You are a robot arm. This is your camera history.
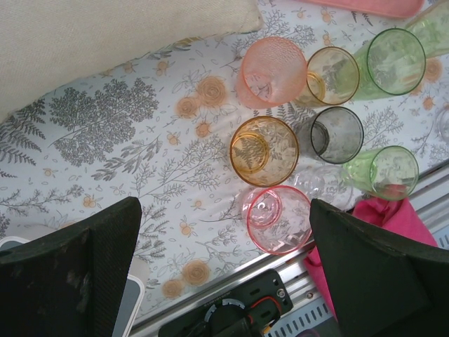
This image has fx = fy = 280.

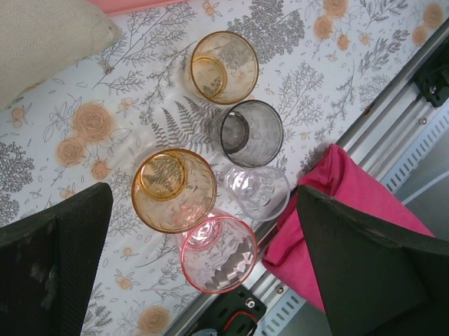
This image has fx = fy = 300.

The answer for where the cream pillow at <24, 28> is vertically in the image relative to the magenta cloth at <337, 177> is up.
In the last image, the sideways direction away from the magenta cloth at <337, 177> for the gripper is left.
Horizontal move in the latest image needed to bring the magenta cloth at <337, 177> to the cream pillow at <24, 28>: left.
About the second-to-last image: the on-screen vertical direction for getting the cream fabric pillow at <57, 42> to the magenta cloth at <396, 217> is down
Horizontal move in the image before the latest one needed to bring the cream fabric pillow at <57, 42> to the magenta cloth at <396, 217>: right.
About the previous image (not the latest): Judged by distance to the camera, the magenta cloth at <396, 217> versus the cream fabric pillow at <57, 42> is farther.
